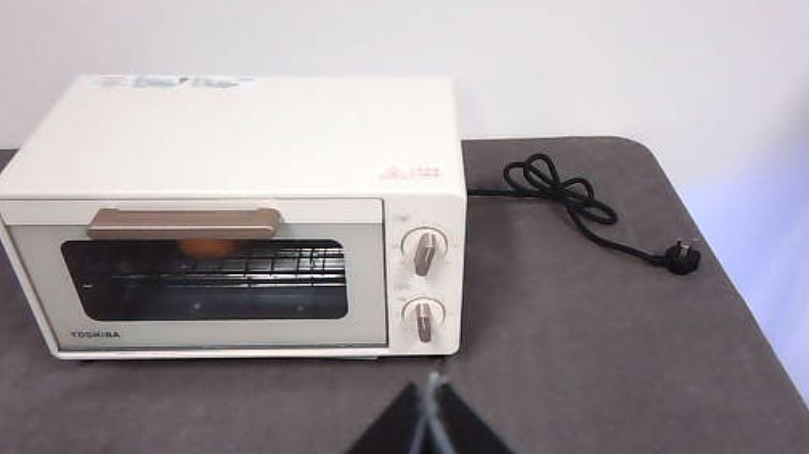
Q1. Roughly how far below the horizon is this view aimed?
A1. About 36°.

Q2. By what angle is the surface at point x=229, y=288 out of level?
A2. About 87°.

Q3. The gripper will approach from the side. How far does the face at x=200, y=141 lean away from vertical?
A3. About 89°.

